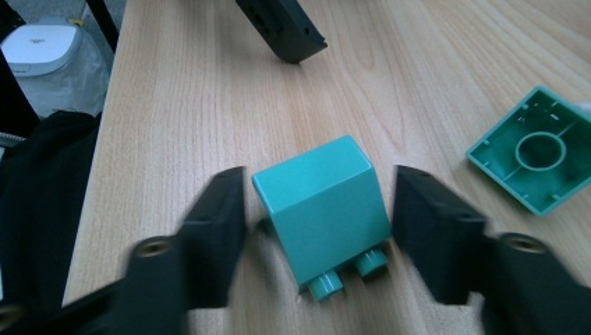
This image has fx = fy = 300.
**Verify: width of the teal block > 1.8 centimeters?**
Yes

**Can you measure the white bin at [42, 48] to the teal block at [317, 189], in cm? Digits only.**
96.3

